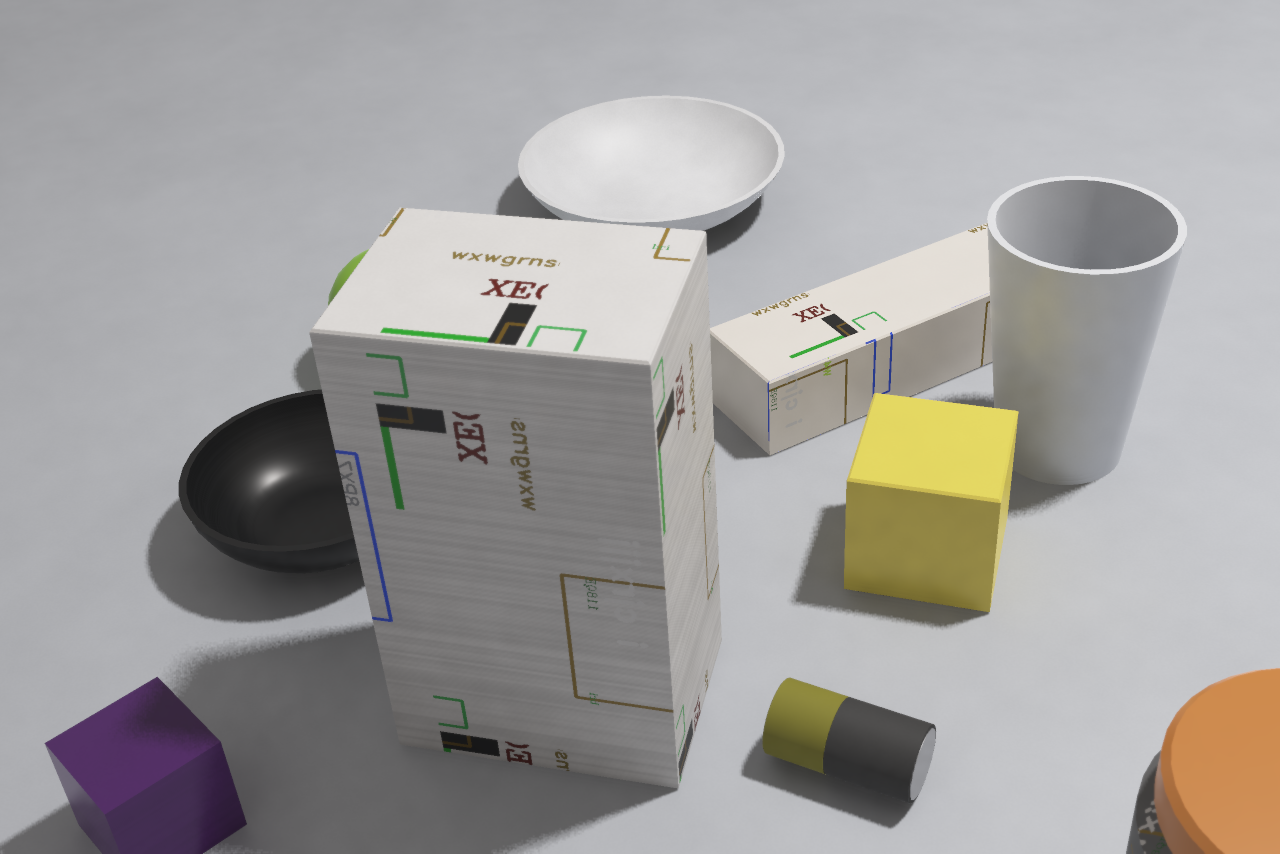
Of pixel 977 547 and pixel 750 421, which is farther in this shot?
pixel 750 421

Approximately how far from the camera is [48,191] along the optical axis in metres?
0.878

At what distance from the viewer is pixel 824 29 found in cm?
98.8

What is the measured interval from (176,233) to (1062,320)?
0.472 meters

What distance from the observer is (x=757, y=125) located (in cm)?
83.2

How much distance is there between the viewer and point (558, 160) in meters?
0.838

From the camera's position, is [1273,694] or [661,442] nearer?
[1273,694]

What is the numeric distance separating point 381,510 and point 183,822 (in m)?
0.121

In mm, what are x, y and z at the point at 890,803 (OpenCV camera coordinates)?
(80, 120, 513)

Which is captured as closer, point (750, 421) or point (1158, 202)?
point (1158, 202)

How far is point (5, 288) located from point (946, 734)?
52.3 cm

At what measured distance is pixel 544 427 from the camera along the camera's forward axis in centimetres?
44.2

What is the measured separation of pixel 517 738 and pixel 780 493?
16.6cm

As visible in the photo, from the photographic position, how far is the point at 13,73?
100.7 centimetres

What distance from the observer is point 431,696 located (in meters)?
0.524

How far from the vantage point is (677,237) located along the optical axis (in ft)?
1.540

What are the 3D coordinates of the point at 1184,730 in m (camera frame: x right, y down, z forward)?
(0.126, 0.070, 0.372)
